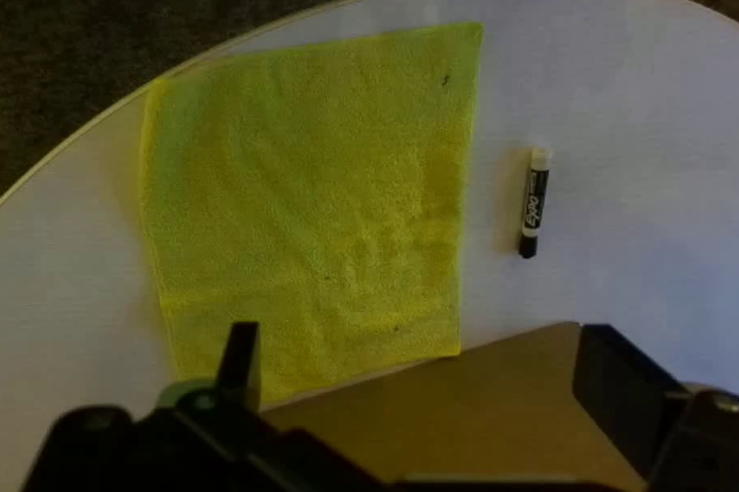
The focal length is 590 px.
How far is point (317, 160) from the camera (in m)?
0.53
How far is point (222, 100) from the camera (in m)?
0.49
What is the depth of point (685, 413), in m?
0.11
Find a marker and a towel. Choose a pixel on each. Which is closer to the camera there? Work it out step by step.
Marker: pixel (535, 202), depth ≈ 60.5 cm
Towel: pixel (313, 202), depth ≈ 54.7 cm
Compare the depths: 54.7 < 60.5
Closer: towel
